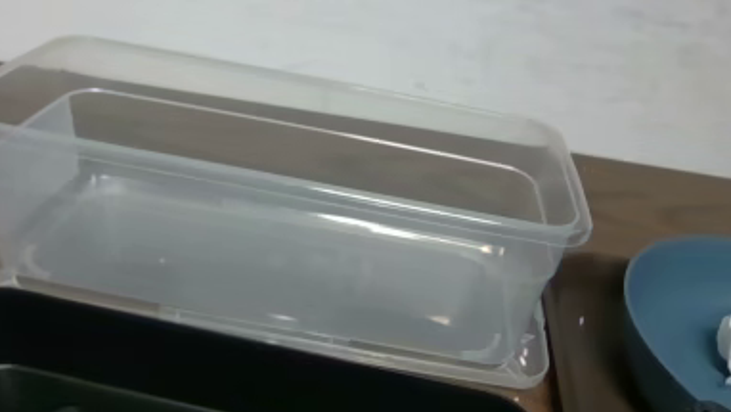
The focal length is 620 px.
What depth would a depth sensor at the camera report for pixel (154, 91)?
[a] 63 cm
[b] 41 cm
[b] 41 cm
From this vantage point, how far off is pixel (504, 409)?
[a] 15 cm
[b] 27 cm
[b] 27 cm
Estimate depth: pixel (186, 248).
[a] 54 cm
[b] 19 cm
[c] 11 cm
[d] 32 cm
[d] 32 cm
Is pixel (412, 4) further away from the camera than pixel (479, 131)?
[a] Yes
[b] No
[a] Yes
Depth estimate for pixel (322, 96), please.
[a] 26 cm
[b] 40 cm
[b] 40 cm
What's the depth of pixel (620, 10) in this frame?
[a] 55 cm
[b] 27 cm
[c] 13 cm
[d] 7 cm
[a] 55 cm
